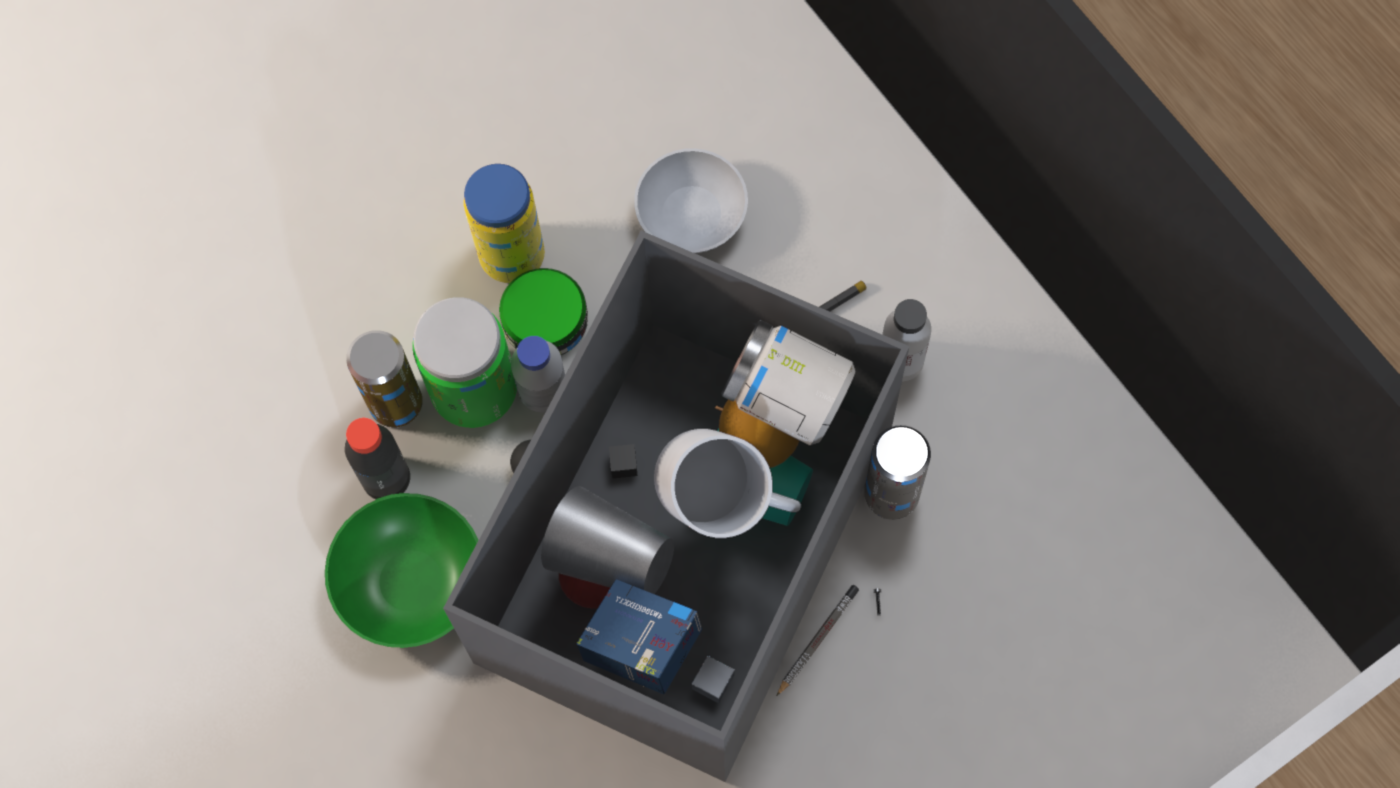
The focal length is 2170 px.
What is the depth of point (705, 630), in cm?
203.2
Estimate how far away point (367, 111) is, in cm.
221.8
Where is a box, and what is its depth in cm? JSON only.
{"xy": [639, 636], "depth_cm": 187.8}
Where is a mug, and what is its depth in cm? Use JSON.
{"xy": [716, 483], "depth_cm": 194.4}
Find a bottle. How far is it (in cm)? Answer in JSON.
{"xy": [911, 333], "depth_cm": 200.9}
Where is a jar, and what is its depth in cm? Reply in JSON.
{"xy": [789, 382], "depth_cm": 187.1}
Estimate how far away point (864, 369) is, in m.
1.977
